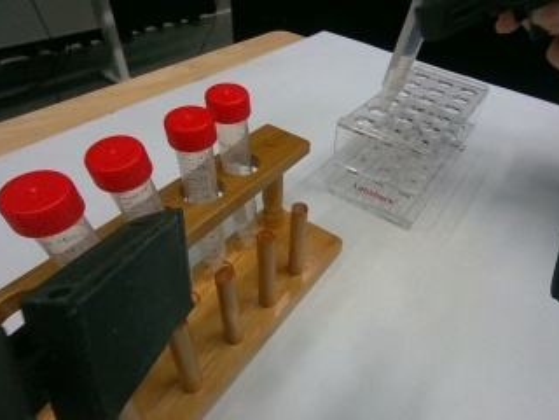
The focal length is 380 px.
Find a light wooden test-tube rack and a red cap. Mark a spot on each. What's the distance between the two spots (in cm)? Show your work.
Light wooden test-tube rack: pixel (165, 401), depth: about 18.4 cm
Red cap: pixel (41, 205), depth: about 11.4 cm
Offset across the image: about 9.5 cm
Depth offset = 18.4 - 11.4 = 7.0 cm
Total distance = sqrt(offset across the image^2 + depth offset^2) = sqrt(9.5^2 + 7.0^2) = 11.8 cm
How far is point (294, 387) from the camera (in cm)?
21.2
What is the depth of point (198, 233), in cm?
18.0
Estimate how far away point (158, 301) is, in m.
0.074
